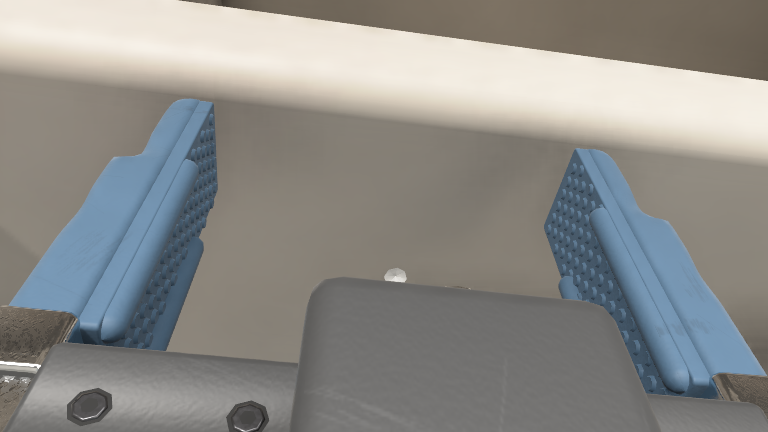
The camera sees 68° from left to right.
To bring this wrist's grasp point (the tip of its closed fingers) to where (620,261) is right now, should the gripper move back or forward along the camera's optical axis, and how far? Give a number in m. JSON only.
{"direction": "back", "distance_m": 0.039}

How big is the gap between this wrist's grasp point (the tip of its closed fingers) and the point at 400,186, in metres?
0.032

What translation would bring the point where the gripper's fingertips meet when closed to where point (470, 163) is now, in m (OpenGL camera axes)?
(0.025, 0.004, -0.023)

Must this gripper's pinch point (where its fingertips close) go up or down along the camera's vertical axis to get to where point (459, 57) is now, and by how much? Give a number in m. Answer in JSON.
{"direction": "up", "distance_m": 0.036}

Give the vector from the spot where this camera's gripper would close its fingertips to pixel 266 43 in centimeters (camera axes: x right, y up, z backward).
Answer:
(-3.6, 3.7, -0.9)

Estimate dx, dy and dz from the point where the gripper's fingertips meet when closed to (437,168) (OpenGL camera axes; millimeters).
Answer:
(15, 2, -25)

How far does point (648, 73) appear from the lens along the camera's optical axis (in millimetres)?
185

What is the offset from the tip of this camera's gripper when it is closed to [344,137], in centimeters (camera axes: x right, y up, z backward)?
(-1.4, 1.1, -1.7)

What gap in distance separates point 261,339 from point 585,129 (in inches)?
6.74

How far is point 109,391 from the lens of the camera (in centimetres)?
6.7

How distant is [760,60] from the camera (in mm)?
647

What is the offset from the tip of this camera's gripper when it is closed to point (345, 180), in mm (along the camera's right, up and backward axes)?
(-15, -1, -30)

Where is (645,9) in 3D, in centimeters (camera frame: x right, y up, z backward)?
(27.7, 21.8, -60.5)

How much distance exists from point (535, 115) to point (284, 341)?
159mm

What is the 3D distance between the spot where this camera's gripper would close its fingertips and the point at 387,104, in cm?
2.1

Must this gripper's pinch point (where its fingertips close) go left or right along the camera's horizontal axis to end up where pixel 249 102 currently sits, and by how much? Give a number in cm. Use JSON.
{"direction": "left", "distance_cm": 4.1}

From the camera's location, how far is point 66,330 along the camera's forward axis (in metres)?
0.083

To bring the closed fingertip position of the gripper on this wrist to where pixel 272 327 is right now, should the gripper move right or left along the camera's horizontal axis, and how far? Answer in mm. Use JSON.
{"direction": "left", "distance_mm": 52}

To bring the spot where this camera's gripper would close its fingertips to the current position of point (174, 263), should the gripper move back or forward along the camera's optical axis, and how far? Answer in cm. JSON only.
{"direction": "back", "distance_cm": 3.6}

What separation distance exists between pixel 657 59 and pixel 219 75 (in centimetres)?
61.9
